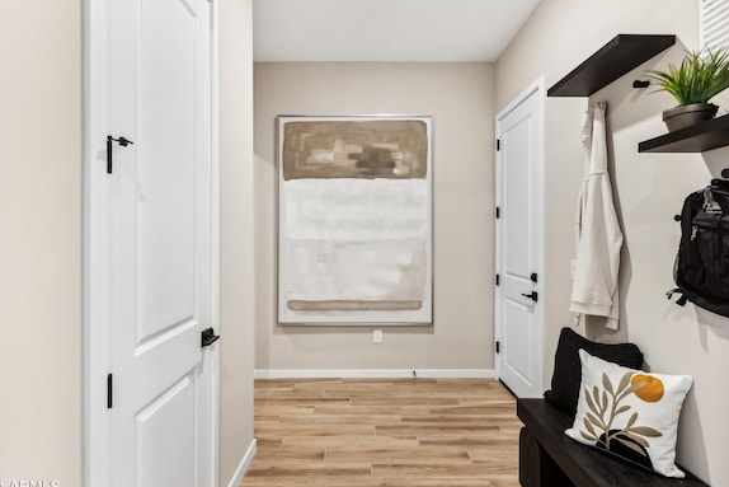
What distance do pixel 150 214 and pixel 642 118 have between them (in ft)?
6.29

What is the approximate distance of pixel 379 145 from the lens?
163 inches

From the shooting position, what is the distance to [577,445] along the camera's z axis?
1.90 metres

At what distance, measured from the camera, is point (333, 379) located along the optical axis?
13.7 feet

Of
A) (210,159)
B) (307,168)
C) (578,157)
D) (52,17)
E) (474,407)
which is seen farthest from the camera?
(307,168)

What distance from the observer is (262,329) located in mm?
4188

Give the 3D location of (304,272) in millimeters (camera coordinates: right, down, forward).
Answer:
(-512, 248, 4160)

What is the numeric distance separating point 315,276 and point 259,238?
0.58 meters

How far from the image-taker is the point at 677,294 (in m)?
1.78

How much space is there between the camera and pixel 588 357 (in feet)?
6.64

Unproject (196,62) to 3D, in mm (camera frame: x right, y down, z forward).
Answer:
(-633, -680, 1842)

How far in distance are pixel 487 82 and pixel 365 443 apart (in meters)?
3.06

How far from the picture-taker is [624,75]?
2.13 metres

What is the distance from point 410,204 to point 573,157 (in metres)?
1.66

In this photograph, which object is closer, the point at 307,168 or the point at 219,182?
the point at 219,182

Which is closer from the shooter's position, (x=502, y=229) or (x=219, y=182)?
(x=219, y=182)

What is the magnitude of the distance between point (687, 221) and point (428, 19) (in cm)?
235

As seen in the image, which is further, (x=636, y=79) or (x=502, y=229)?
(x=502, y=229)

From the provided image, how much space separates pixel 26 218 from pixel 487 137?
376cm

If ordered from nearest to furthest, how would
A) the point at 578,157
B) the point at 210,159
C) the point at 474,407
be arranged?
the point at 210,159
the point at 578,157
the point at 474,407

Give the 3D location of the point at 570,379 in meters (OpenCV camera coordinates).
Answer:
(0.97, 0.64, 2.26)

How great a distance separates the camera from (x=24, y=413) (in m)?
0.93

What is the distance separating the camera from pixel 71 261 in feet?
3.51
